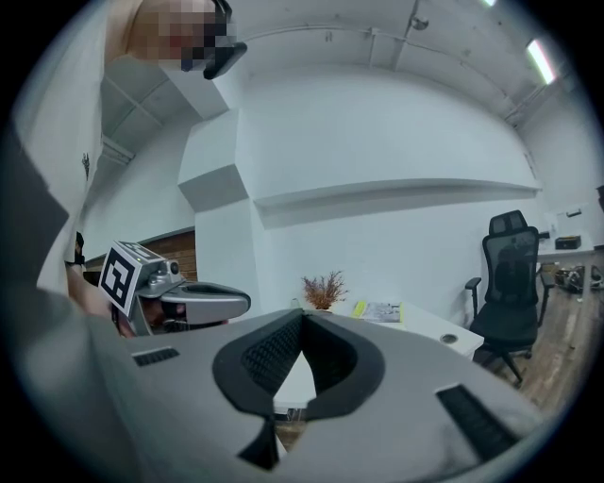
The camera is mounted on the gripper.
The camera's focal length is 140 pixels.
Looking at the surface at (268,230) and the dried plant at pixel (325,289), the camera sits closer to the dried plant at pixel (325,289).
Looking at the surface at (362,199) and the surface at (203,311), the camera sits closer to the surface at (203,311).
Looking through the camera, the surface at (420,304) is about 756mm away.
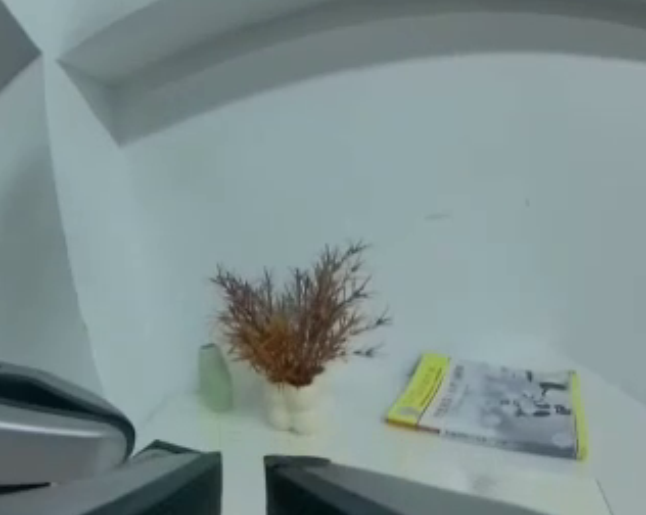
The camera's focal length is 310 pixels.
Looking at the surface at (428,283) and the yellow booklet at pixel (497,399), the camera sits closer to the yellow booklet at pixel (497,399).
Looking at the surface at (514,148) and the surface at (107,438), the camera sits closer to the surface at (107,438).
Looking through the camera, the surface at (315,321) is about 419mm away.
